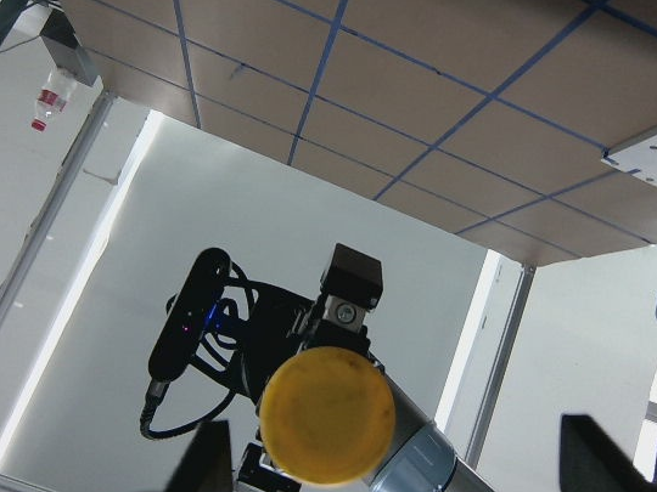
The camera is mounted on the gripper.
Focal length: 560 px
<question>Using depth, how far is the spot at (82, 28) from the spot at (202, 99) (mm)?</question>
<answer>roughly 255 mm</answer>
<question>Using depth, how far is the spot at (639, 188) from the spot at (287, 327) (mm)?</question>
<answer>roughly 758 mm</answer>
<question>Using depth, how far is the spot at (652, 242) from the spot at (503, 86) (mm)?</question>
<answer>roughly 543 mm</answer>
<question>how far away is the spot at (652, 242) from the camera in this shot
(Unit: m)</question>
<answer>The depth is 1.053 m.</answer>
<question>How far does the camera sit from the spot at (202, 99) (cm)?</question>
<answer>119.2 cm from the camera.</answer>
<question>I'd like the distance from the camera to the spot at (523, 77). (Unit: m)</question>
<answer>It's 0.697 m away.</answer>
